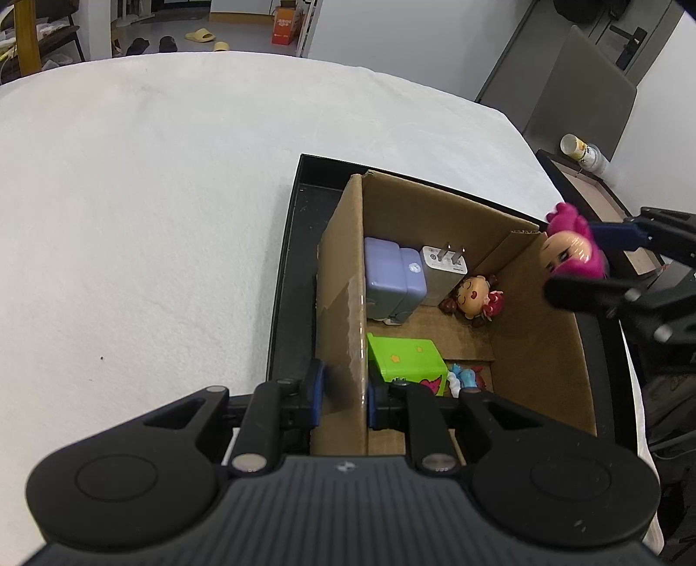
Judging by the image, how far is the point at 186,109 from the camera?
34.3cm

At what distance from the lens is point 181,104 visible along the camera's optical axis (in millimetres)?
346

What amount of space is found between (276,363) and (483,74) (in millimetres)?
1787

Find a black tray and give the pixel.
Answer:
[287, 270]

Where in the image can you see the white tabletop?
(152, 218)

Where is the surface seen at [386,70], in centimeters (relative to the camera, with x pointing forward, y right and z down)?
(132.8, 19.8, -108.5)

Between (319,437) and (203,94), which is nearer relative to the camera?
(319,437)

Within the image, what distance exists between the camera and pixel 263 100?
1.280ft

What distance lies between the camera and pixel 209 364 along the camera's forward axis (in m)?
0.200

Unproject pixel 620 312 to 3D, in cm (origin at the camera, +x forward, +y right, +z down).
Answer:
(11.2, 12.9, 1.0)

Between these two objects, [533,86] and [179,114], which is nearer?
[179,114]

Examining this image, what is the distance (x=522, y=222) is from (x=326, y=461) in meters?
0.222

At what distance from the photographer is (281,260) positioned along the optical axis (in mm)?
223

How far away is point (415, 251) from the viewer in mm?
230

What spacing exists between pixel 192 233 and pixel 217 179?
73mm

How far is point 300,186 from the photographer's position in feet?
1.005

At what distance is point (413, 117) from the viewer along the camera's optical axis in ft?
1.547

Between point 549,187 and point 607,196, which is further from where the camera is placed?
point 607,196

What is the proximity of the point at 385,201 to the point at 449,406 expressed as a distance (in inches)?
5.60
